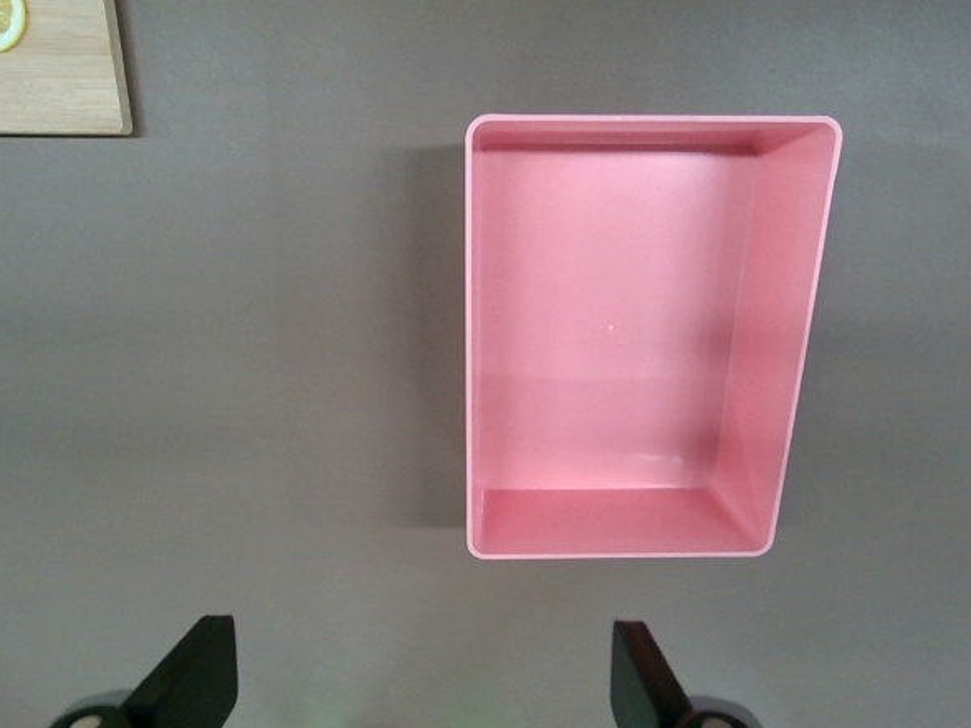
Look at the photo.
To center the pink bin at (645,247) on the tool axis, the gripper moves 15.5 cm right and 14.1 cm up.
